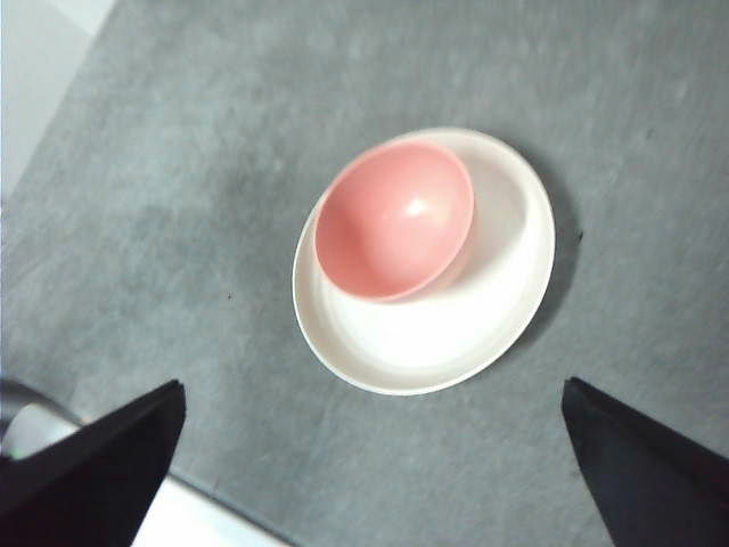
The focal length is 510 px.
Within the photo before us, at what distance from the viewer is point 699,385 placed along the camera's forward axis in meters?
0.28

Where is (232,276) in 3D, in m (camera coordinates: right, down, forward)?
(-0.131, 0.004, 0.478)

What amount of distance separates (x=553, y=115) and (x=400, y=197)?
128 millimetres

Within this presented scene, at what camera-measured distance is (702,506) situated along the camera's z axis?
0.253 feet

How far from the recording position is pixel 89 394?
1.688 feet

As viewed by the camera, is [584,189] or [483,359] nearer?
[483,359]

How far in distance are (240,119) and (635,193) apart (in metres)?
0.40

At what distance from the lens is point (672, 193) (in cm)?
32.4

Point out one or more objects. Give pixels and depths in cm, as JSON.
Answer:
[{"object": "plate", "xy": [457, 331], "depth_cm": 35.0}, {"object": "bowl", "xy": [393, 218], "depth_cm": 40.8}]

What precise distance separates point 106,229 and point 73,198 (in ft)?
0.34

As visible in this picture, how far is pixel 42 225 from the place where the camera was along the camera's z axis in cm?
67.6

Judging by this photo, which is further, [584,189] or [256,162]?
[256,162]

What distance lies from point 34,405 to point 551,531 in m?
0.53

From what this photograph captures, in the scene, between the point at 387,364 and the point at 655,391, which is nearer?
the point at 655,391

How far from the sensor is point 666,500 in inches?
3.35

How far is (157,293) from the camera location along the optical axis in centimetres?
51.9

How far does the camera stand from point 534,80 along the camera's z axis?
40.1 centimetres

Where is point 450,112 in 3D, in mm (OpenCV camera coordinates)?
(64, -133, 429)
